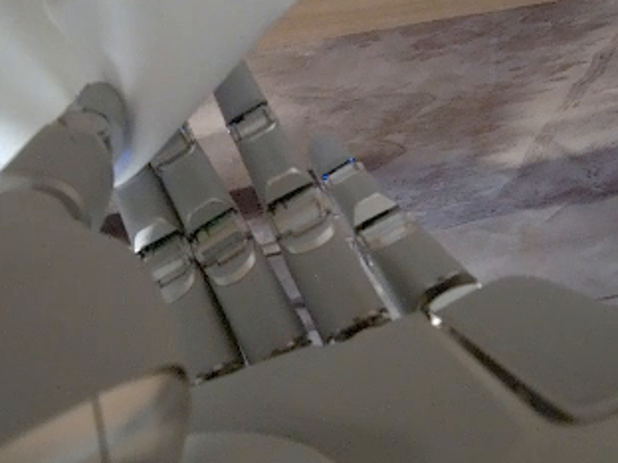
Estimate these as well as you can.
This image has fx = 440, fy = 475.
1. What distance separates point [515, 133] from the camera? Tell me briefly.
Somewhere near 479 millimetres.
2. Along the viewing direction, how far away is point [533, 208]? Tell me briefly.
It's roughly 473 millimetres from the lens.
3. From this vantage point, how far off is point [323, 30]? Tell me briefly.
440 millimetres, roughly.
